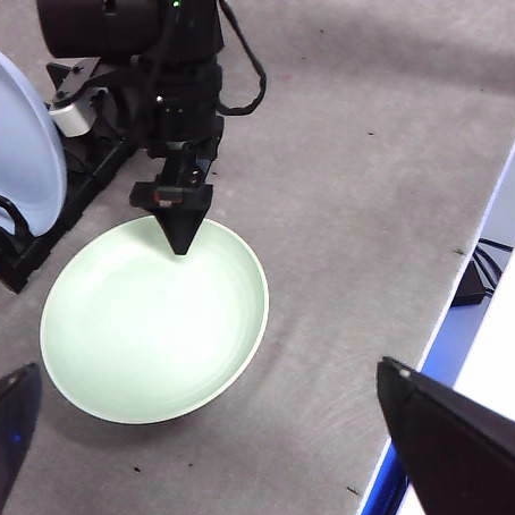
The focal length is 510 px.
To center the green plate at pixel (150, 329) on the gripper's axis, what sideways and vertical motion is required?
left by 5.5 centimetres, down by 13.6 centimetres

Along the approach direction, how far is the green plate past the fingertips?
around 30.6 centimetres

